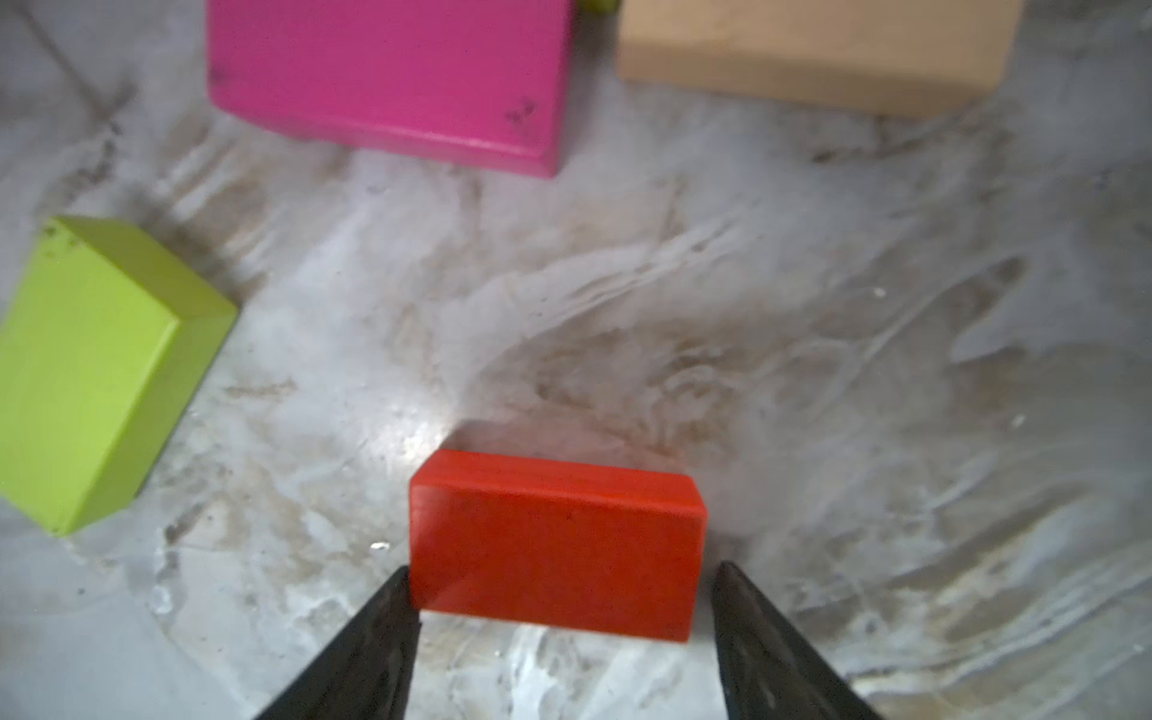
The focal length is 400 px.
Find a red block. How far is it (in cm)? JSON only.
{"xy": [542, 541], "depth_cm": 8.1}
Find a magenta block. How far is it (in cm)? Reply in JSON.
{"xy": [429, 78], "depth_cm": 6.6}
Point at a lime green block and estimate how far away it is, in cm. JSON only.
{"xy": [114, 328], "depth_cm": 7.9}
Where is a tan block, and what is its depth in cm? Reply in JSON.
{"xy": [909, 58], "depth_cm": 6.2}
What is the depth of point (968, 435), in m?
0.086
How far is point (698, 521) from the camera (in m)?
0.078
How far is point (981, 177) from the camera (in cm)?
7.7
